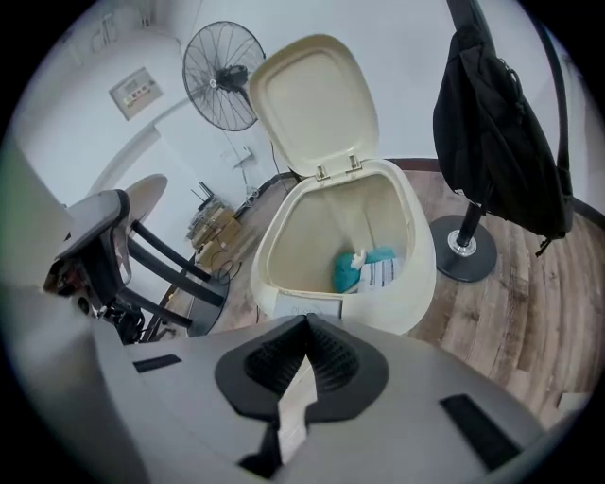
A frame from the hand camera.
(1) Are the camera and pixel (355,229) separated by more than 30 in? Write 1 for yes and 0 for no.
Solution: 0
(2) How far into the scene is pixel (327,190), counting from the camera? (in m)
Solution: 0.291 m.
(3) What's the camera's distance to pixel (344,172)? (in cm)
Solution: 25.1 cm.
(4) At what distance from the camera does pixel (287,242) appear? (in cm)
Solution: 26.4 cm.
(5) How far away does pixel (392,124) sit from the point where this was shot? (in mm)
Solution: 622 mm.
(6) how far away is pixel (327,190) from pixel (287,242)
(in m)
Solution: 0.139 m.
